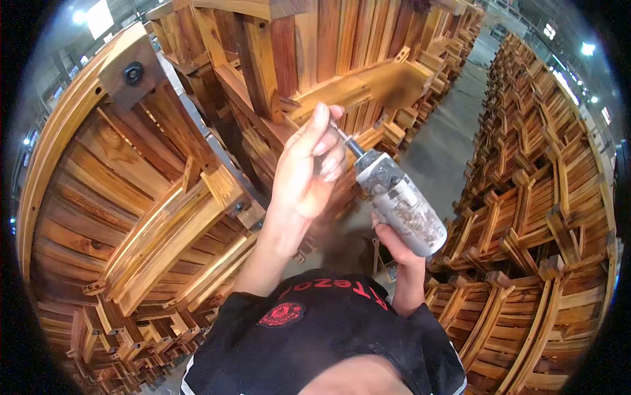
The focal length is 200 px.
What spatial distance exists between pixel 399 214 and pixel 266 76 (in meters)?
0.26

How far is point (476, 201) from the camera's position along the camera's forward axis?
1.28 m

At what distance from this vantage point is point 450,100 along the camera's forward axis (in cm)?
221.2

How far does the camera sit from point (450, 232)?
1464mm

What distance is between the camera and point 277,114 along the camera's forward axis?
333mm

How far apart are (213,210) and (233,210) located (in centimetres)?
7.0

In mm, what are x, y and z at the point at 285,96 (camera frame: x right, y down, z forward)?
(-71, -190, 366)

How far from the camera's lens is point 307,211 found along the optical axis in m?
0.23

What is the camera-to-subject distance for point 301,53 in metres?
0.31

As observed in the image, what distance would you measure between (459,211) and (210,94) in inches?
78.15

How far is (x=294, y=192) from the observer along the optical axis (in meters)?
0.21

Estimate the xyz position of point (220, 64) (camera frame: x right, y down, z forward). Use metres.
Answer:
(-0.298, -0.375, 0.453)

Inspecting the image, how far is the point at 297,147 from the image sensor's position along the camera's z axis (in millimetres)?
205

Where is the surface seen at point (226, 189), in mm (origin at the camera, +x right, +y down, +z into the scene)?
(-150, -4, 298)

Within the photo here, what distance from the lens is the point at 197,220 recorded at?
329mm

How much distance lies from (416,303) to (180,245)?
0.47 m

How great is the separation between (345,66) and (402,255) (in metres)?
0.41

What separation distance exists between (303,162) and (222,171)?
0.590 feet
